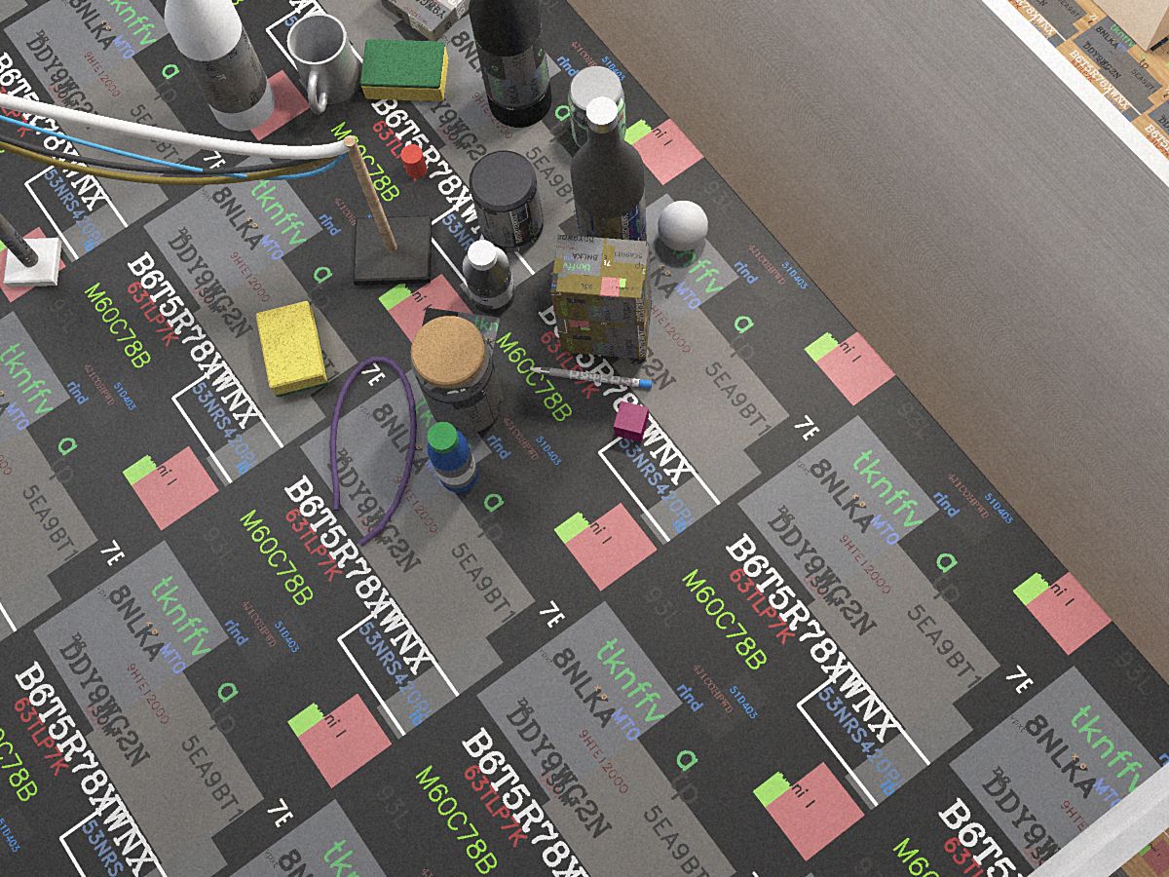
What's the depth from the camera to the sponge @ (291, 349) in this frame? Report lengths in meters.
1.70 m
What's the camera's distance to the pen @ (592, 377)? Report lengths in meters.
1.69 m
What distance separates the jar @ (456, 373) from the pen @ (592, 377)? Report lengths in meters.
0.20 m
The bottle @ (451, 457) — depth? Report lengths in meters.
1.57 m
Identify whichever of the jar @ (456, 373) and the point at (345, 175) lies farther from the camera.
the point at (345, 175)
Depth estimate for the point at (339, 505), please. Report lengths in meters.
1.67 m
